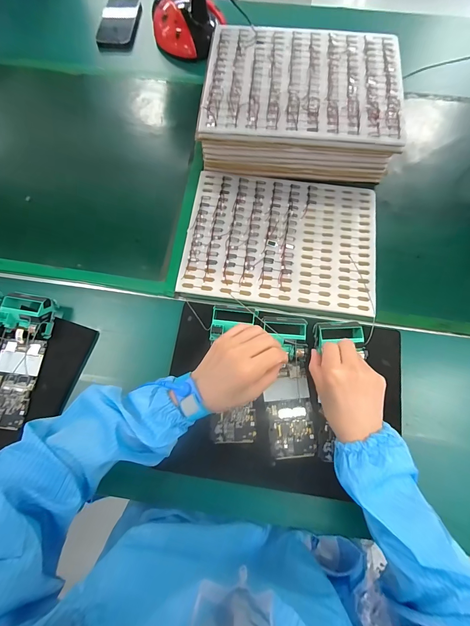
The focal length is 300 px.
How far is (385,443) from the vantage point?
325mm

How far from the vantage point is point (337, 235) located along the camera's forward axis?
1.658 ft

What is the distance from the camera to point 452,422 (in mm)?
579

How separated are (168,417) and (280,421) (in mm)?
174

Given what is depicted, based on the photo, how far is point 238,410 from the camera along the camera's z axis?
1.427 feet

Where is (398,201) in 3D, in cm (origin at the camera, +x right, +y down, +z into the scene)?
(29.6, -20.2, 53.5)

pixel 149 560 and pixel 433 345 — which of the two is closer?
pixel 149 560

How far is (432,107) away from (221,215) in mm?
498

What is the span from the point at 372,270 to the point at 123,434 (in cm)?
43.3

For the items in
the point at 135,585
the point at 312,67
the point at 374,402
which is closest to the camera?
the point at 135,585

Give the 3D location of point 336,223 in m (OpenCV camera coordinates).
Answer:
(0.175, -0.155, 0.513)

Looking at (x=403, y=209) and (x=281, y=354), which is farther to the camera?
(x=403, y=209)

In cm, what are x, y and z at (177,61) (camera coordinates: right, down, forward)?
(-12.9, -56.6, 66.6)

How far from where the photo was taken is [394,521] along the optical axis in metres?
0.299

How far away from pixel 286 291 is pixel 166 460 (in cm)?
30.2

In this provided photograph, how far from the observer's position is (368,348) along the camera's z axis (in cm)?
47.9

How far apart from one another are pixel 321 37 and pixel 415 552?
28.92 inches

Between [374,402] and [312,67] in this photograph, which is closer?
[374,402]

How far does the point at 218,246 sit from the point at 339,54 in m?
0.375

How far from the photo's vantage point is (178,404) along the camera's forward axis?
1.121 feet

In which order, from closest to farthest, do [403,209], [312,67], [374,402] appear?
[374,402] → [312,67] → [403,209]

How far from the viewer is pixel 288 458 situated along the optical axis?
0.415m

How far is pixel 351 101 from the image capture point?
464 millimetres
